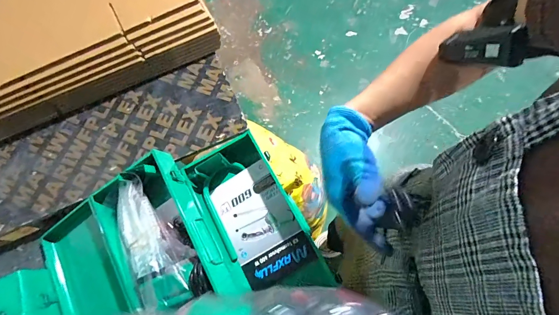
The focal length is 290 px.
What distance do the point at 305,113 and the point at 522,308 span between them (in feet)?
4.127

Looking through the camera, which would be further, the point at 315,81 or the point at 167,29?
the point at 315,81

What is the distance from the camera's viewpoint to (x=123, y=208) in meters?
0.528

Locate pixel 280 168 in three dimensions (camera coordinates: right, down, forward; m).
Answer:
(0.004, 0.030, 0.831)

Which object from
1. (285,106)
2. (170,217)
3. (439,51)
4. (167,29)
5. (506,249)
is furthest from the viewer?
(285,106)

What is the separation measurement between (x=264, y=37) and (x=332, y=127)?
4.561ft

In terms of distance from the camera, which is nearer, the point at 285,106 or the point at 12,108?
the point at 12,108

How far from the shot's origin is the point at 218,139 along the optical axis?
581mm

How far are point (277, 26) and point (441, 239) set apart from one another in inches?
61.07

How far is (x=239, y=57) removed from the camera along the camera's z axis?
1564 mm

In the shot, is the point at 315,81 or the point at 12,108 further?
the point at 315,81

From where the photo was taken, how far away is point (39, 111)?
1.961ft

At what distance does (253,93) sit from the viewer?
150.8 cm

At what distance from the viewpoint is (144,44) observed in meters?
0.584

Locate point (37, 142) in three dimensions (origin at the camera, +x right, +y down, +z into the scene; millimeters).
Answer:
(-491, -30, 595)

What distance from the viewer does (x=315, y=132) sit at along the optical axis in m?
1.403

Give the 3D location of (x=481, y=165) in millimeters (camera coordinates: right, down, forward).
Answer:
(145, 6, 210)

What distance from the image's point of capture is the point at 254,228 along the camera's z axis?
1.814 feet

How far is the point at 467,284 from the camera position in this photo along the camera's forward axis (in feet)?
0.682

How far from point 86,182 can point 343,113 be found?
0.507 m

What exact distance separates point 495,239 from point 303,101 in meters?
1.289

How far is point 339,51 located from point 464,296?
1.445 meters

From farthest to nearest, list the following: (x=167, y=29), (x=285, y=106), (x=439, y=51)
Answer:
(x=285, y=106) > (x=167, y=29) > (x=439, y=51)
